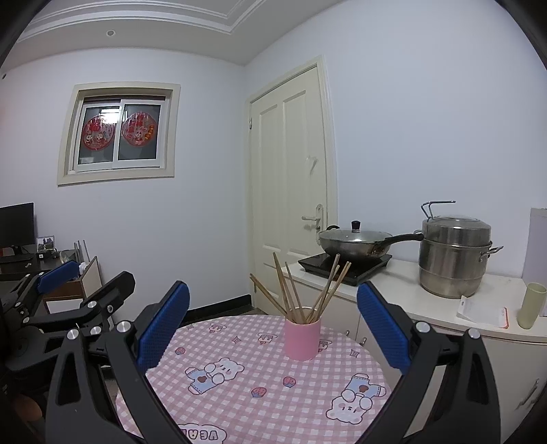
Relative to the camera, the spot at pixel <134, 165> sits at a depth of 1.41 m.
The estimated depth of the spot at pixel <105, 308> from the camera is 0.09 m.
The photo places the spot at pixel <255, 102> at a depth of 1.72 m.
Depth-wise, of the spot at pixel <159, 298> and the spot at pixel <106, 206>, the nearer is the spot at pixel <106, 206>.
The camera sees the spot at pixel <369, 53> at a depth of 0.83 m.
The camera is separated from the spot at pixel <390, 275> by 0.72 m.
